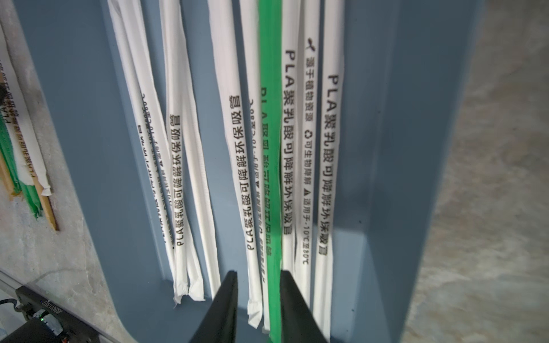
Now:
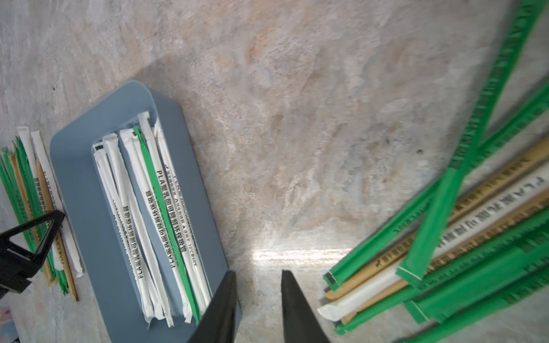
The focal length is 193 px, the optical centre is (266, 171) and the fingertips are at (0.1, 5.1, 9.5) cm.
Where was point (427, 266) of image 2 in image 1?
out of view
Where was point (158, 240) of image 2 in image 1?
[231, 199]
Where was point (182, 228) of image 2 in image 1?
[300, 194]
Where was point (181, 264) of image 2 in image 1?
[276, 253]
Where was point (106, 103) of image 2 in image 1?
out of view
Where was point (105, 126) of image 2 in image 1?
out of view
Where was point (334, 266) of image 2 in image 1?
out of view
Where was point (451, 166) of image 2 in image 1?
out of view
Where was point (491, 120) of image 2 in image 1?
out of view
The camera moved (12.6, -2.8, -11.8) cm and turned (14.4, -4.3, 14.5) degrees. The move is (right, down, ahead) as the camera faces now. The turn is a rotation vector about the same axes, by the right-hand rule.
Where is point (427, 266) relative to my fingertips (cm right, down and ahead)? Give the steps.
In image 1: out of view, so can't triangulate
Depth by eye ≈ 14.2 cm
Right of the camera ≈ 12.0 cm
Down from the camera ≈ 6.6 cm
Offset = (right, down, depth) − fingertips = (12.0, 6.6, 14.2) − (0.1, 5.1, 9.5) = (11.9, 1.5, 4.7) cm
Between the fingers? no
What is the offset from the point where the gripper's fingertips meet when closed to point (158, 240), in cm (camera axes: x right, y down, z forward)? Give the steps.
In image 1: (231, 199)
Lens distortion: small
Corrected for the turn = (231, 199) rotated by (-14.4, 4.3, -14.5) degrees = (259, 257)
Parallax in x = 259 − 158 = 101 px
Pixels from centre = 259 − 266 = -7 px
Depth = (focal length × move right − pixels from centre × move ahead) ÷ parallax = (193 × 12.6 − (-7) × (-11.8)) ÷ 101 = (2431.8 − 82.6) ÷ 101 = 2349.2 ÷ 101 = 23.3 cm
Right of the camera ≈ -13.0 cm
Down from the camera ≈ 7.8 cm
Offset = (right, down, depth) − fingertips = (-13.0, 7.8, 23.3) − (0.1, 5.1, 9.5) = (-13.1, 2.7, 13.8) cm
Between the fingers? no
